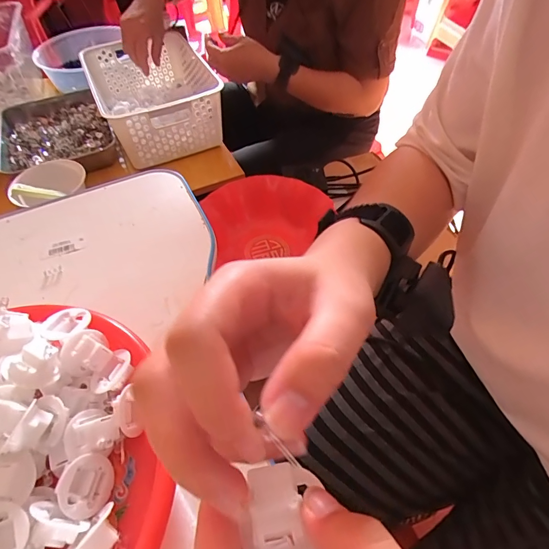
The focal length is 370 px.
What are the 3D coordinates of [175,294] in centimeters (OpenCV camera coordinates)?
(-9.3, 1.8, 34.4)

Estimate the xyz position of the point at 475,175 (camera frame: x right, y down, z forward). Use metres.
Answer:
(0.149, -0.073, 0.275)

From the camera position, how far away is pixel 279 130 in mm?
854

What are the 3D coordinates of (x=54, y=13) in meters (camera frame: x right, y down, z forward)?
(-1.080, -1.278, 1.811)

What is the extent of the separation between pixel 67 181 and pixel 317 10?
52.2 centimetres

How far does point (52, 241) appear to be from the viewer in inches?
14.86

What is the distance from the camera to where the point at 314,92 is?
2.354 feet

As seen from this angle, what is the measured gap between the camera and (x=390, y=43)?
67.9 cm

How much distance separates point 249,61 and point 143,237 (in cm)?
51.5

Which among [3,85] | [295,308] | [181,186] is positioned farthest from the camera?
[3,85]

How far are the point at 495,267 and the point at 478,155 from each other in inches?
3.21

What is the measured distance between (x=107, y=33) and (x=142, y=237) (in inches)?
35.48

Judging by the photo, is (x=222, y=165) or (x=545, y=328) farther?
(x=222, y=165)

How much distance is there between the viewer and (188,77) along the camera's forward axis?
0.841 metres

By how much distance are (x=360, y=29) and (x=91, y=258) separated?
61.5 centimetres

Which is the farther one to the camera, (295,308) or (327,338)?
(295,308)

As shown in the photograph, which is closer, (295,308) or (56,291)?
(295,308)

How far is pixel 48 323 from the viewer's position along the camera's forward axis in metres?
0.269

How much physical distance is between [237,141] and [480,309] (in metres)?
0.676

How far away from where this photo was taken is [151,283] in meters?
0.347

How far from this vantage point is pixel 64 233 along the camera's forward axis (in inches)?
15.06

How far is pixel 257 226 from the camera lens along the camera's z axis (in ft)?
2.082

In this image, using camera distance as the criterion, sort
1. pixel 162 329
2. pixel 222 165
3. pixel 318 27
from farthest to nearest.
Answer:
pixel 222 165, pixel 318 27, pixel 162 329
